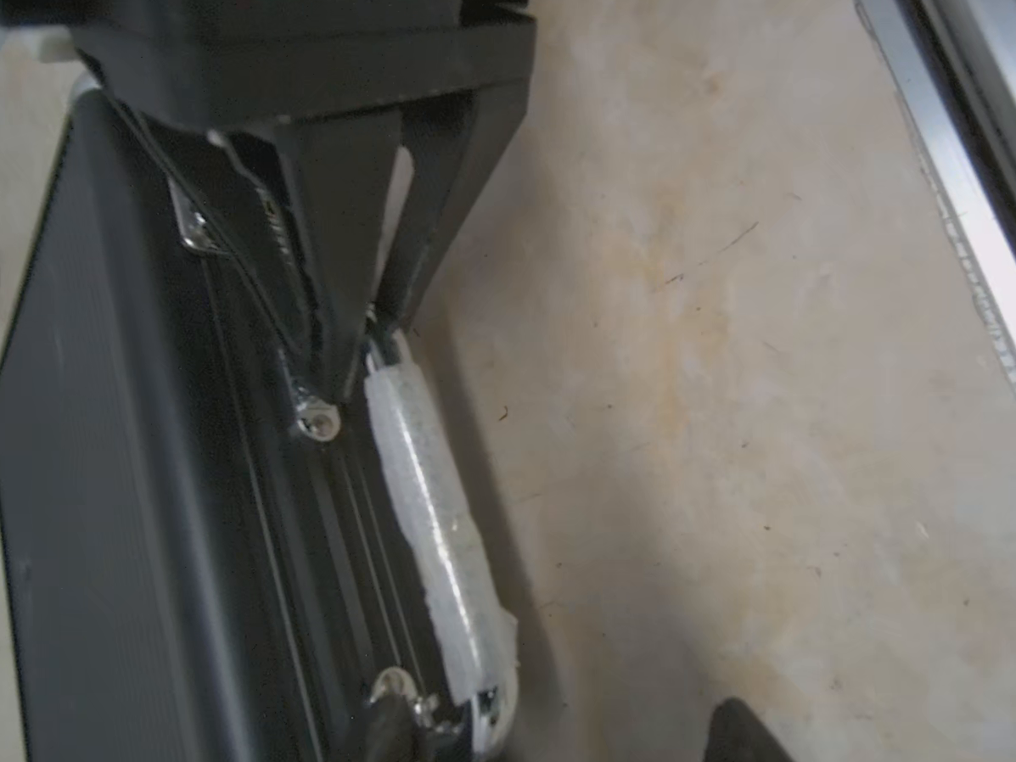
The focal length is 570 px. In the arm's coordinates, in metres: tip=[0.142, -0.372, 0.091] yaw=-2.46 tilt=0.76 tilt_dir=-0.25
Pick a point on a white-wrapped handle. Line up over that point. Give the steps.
White-wrapped handle: at (438, 523)
Spot straight below the gripper: (680, 608)
Error right in the image ≈ -0.037 m
Error up in the image ≈ 0.026 m
Image right, in the arm's axes = (cos(yaw), sin(yaw)) = (cos(-2.46), sin(-2.46)) = (-0.777, -0.630)
Image up, in the arm's axes = (-sin(yaw), cos(yaw)) = (0.630, -0.777)
Move = error right * image right + error up * image up = -0.037 * (-0.777, -0.630) + 0.026 * (0.630, -0.777) = (0.045, 0.003) m
Target = tip + move = (0.142, -0.372) + (0.045, 0.003) = (0.187, -0.369) m
Distance to move = sqrt(0.045^2 + 0.003^2) = 0.045 m
Lined up to begin with (within 0.02 m)? 0.045 >= 0.02, so no
